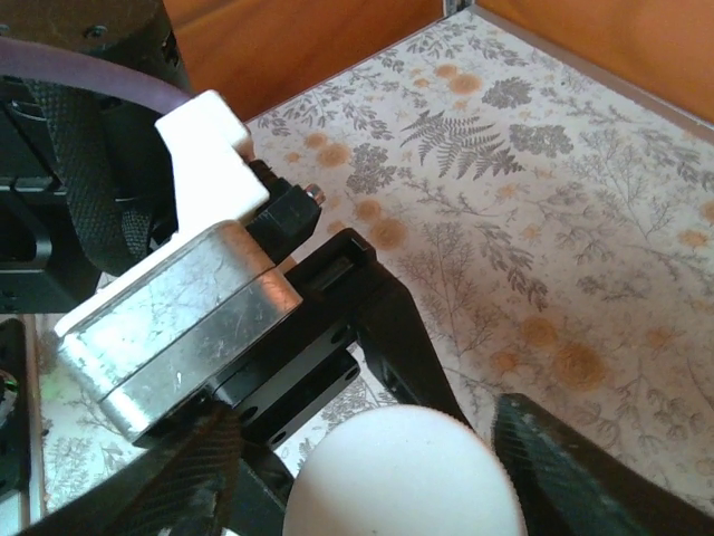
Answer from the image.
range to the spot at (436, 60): 23.6 inches
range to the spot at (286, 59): 25.6 inches
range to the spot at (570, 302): 14.6 inches
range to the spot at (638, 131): 17.9 inches
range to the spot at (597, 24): 20.7 inches
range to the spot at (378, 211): 18.6 inches
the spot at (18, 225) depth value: 6.1 inches
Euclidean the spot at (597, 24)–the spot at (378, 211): 14.3 inches
